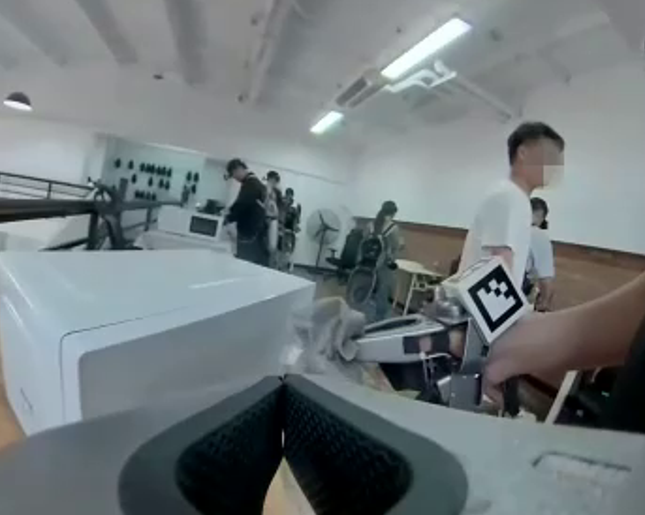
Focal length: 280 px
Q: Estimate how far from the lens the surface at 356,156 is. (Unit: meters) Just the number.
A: 5.958
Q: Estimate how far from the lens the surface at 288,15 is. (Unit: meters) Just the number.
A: 2.706
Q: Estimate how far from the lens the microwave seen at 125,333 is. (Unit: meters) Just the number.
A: 0.206
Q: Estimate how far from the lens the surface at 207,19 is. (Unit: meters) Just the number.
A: 2.895
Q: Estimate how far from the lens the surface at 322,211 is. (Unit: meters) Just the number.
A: 5.877
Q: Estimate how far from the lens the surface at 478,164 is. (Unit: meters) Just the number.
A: 3.513
